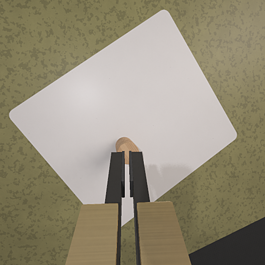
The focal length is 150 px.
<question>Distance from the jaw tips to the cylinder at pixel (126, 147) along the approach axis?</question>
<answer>approx. 9.6 centimetres</answer>
